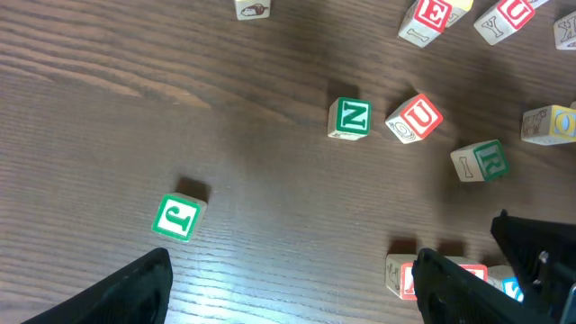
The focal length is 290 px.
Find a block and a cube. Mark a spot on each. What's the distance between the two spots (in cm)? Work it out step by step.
Block: at (181, 211), depth ≈ 22.3 cm
Cube: at (351, 111), depth ≈ 24.4 cm
Offset in the image plane ≈ 15.6 cm
Depth offset = 24.4 - 22.3 = 2.1 cm
Total distance = √(offset in the image plane² + depth offset²) = √(15.6² + 2.1²) = 15.7 cm
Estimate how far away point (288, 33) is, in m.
0.274
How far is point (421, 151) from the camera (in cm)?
28.1
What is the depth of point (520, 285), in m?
0.202
